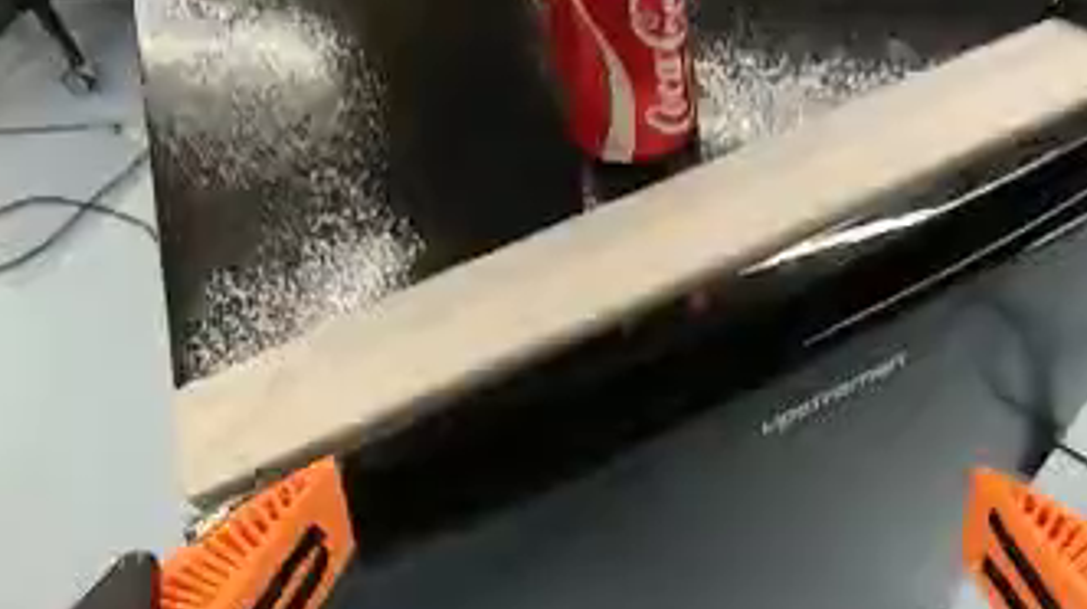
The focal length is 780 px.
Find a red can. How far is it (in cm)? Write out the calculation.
Position in the image: (623, 21)
Edges: (538, 17), (684, 3)
Apparent size = √((684 - 538)² + (17 - 3)²) = 147 px
Real size ≈ 5.5 cm
Depth = focal length × real size / apparent size = 780 × 5.5 / 147 = 29.2 cm
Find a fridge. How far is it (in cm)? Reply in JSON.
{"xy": [721, 548], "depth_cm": 41.3}
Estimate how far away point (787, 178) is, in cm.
32.4
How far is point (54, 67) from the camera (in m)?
1.908
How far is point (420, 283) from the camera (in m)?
0.314
